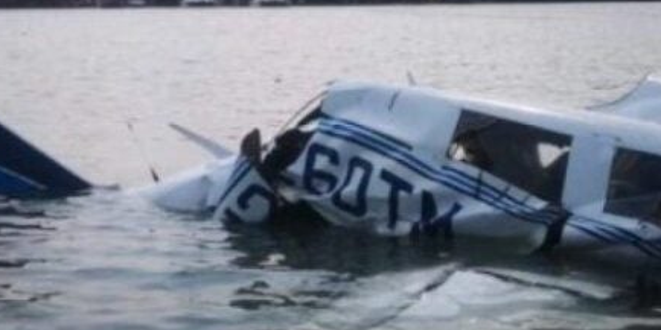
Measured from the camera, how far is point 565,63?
48.7m

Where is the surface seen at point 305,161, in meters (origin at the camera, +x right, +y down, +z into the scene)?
(-0.31, -0.04, 14.33)

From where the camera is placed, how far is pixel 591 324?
10.4 m

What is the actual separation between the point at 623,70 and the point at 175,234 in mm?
31213

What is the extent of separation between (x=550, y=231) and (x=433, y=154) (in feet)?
5.70

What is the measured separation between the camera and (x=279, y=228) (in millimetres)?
14750

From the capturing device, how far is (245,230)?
48.9 feet

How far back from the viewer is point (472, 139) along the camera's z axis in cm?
1334

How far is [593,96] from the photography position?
110 ft

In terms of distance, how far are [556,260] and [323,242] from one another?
301cm

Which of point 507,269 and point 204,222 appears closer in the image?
point 507,269

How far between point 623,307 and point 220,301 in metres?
4.03

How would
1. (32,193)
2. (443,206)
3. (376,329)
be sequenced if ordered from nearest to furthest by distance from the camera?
1. (376,329)
2. (443,206)
3. (32,193)

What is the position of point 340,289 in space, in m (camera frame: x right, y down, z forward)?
(0.11, 1.31, 12.17)

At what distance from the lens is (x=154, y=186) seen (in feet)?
56.9

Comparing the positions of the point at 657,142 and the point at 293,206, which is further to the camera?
the point at 293,206

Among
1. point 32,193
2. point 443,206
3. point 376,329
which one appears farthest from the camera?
point 32,193

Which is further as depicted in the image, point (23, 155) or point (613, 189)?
point (23, 155)

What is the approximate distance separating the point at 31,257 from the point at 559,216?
629 cm

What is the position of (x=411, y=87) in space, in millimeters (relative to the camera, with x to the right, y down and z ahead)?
(1006, -959, 14135)

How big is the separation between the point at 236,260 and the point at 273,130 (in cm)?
1470

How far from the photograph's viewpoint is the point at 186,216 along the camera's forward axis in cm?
1606

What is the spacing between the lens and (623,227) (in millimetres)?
11958
